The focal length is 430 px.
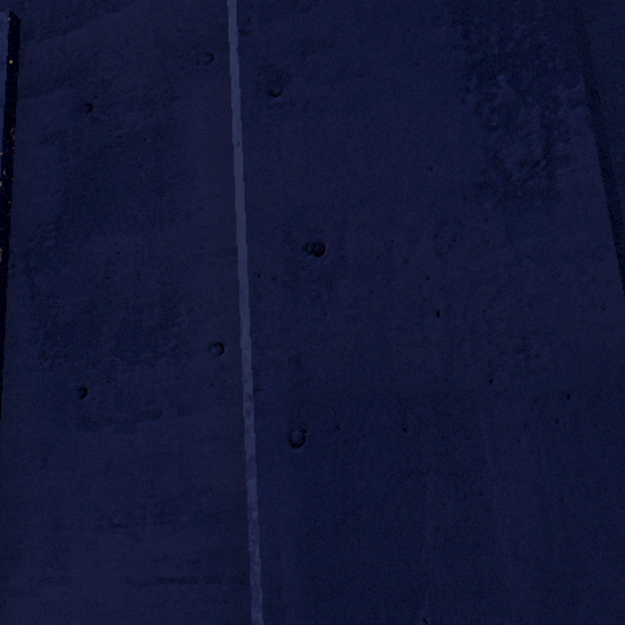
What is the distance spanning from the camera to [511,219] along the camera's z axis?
39.8 inches

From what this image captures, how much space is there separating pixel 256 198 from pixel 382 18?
2.01 ft

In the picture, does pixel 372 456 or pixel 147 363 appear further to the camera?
pixel 147 363

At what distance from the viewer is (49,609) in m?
1.40

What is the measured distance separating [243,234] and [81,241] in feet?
2.43

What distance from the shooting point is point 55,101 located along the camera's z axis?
1.76 meters

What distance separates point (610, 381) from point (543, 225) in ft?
1.28

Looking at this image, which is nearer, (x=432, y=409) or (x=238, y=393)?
(x=432, y=409)

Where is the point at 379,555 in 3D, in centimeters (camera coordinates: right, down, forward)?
(16, 56, 96)

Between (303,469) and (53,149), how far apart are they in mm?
1518

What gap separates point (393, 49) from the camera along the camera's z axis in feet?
3.86

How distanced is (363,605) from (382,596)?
1.9 inches

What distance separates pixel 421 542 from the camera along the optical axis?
37.1 inches

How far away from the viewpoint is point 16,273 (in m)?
1.67

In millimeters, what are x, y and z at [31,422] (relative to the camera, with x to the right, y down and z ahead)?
(-935, 375, 1539)

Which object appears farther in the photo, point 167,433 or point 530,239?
point 167,433

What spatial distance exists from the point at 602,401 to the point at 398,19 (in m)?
1.12

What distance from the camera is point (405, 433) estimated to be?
0.99 metres

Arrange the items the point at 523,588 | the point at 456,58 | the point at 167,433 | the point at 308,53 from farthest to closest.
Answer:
the point at 167,433
the point at 308,53
the point at 456,58
the point at 523,588

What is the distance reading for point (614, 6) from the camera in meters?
1.24

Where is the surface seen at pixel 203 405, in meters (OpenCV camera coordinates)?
(-0.33, 0.29, 1.38)

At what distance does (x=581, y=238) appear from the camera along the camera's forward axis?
96cm

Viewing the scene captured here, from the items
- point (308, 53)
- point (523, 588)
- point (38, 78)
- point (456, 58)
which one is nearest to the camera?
point (523, 588)
